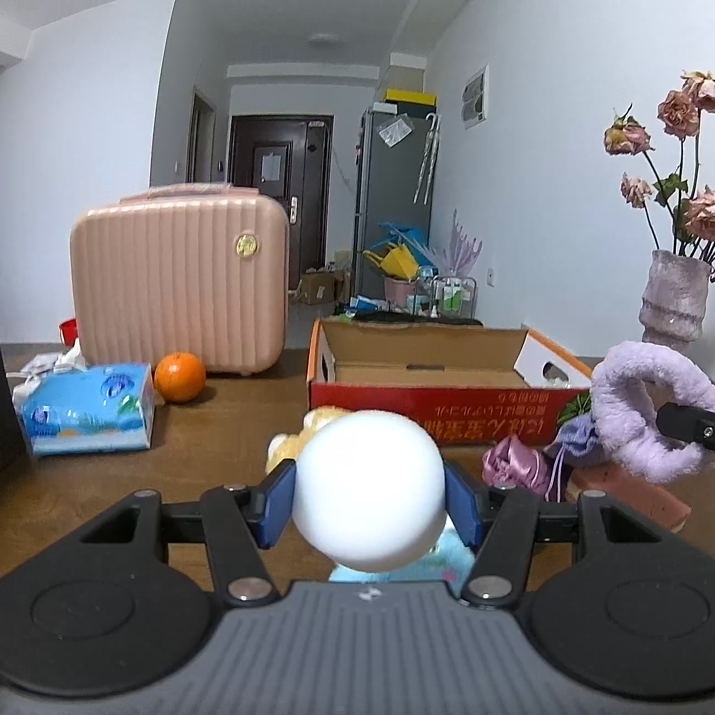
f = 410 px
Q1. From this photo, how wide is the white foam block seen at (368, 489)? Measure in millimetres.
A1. 49 millimetres

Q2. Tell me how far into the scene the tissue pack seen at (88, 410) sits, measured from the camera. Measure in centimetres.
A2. 32.1 centimetres

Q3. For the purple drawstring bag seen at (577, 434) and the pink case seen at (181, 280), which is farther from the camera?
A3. the pink case

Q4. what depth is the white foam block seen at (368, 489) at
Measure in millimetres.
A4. 122 millimetres

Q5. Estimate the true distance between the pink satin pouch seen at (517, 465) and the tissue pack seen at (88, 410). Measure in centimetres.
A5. 38.1 centimetres

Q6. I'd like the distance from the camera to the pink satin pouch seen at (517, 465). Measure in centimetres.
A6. 29.0 centimetres

